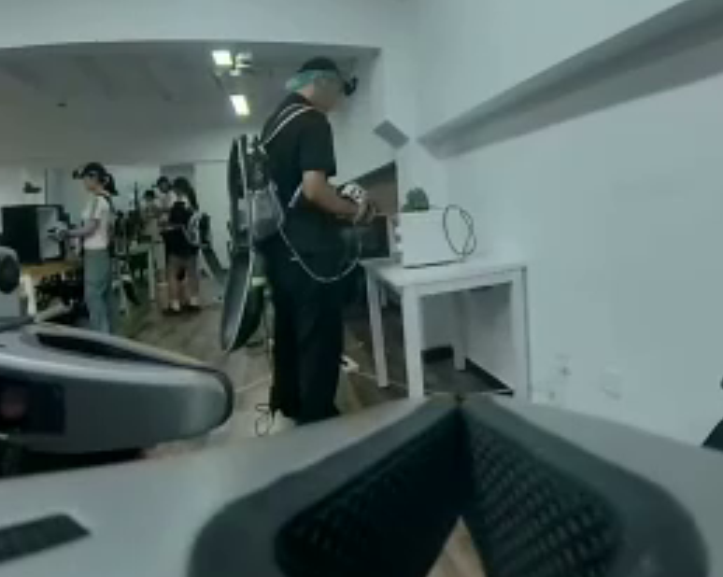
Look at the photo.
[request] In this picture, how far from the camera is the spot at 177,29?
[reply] 221.0 cm
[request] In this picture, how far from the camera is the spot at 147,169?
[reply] 524.6 cm
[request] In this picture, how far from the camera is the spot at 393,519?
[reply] 9.8 cm
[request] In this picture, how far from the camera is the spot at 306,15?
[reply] 228.5 cm
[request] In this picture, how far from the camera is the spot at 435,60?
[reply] 199.4 cm
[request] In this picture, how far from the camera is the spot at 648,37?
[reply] 80.9 cm
